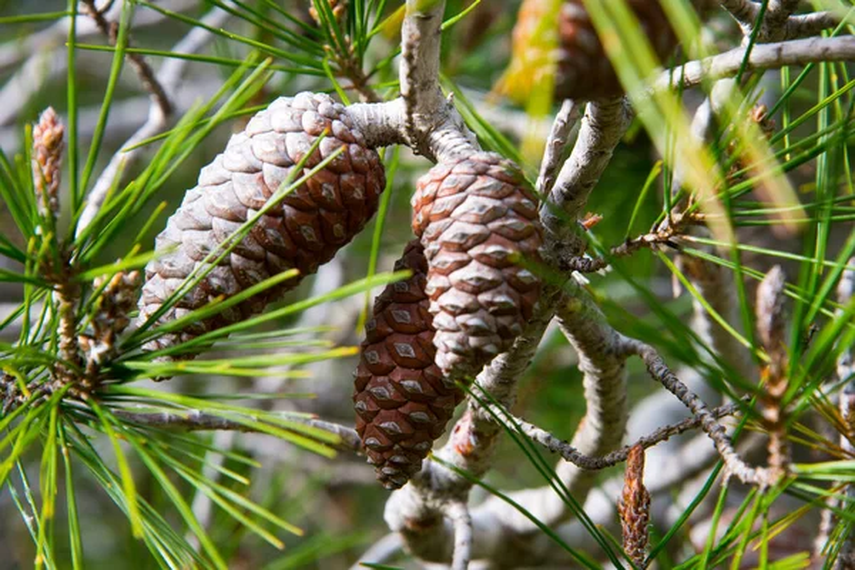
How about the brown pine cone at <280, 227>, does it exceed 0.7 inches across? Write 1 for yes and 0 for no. 1
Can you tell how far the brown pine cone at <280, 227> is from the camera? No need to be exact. Seen from the camera, the brown pine cone at <280, 227> lies at a depth of 36 centimetres.
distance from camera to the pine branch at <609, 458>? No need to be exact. From where the picture was taken, the pine branch at <609, 458> is about 38 centimetres away.
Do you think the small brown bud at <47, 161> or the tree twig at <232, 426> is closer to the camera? In the depth comparison of the small brown bud at <47, 161> and the tree twig at <232, 426>, the closer one is the small brown bud.
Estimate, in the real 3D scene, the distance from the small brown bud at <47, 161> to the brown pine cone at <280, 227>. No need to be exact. As the crow flies, the small brown bud at <47, 161> to the brown pine cone at <280, 227> is 6 centimetres.
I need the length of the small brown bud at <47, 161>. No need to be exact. The true length of the small brown bud at <47, 161>, not its pixel size, is 3 centimetres.
